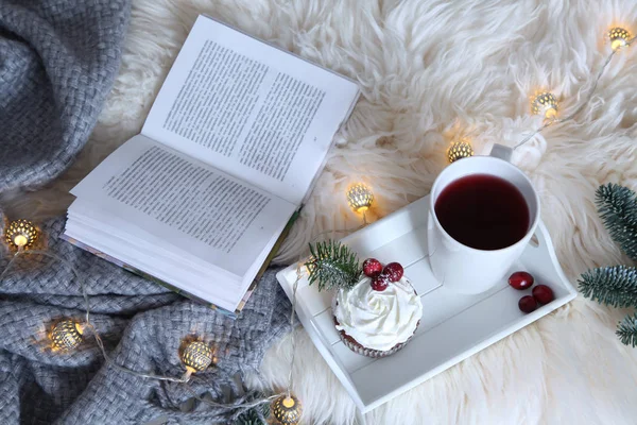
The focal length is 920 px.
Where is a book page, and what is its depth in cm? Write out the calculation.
Pixel: (188, 203)
Endpoints: (95, 169), (275, 237)
Size in pixels = sqrt((275 - 95)^2 + (237 - 169)^2) = 192 px
Real size ≈ 17.4 cm
Distance = focal length * real size / size in pixels = 920 * 17.4 / 192 = 83.4 cm
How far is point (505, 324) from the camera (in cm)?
75.4
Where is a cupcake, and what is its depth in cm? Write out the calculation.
Pixel: (367, 301)
Endpoints: (311, 247), (406, 343)
Size in pixels = sqrt((406 - 311)^2 + (343 - 247)^2) = 135 px
Real size ≈ 10.9 cm
Distance = focal length * real size / size in pixels = 920 * 10.9 / 135 = 74.3 cm
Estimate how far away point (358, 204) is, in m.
0.82
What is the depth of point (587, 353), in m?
0.77
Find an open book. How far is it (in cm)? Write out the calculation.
Pixel: (214, 165)
Endpoints: (130, 269), (302, 61)
Size in pixels = sqrt((302 - 130)^2 + (269 - 61)^2) = 270 px
Real size ≈ 25.2 cm
Distance = focal length * real size / size in pixels = 920 * 25.2 / 270 = 85.9 cm
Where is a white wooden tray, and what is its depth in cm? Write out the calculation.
Pixel: (441, 309)
Endpoints: (311, 337), (564, 275)
Size in pixels = sqrt((564 - 311)^2 + (337 - 275)^2) = 260 px
Real size ≈ 21.7 cm
Distance = focal length * real size / size in pixels = 920 * 21.7 / 260 = 76.8 cm
